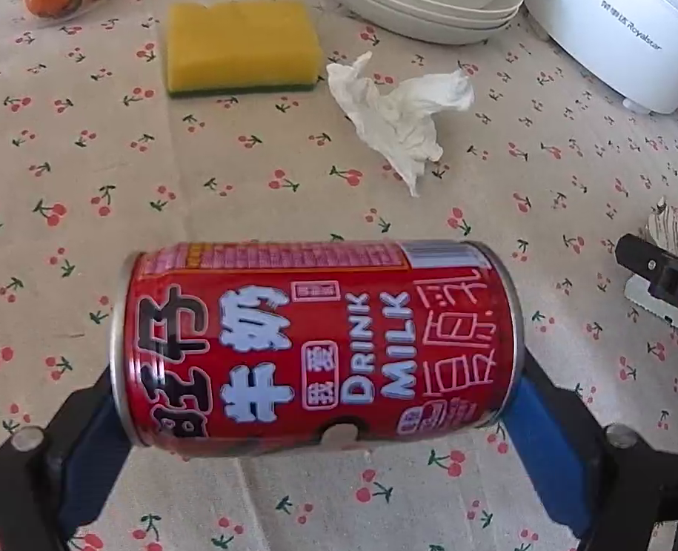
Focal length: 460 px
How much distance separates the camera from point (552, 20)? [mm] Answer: ~334 mm
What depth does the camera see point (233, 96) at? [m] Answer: ~0.24 m
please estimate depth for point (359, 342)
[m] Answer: ~0.09 m
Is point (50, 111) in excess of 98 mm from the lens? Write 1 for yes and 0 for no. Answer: 1
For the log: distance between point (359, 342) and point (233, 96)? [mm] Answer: ~198 mm
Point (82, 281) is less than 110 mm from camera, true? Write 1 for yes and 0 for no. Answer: 0
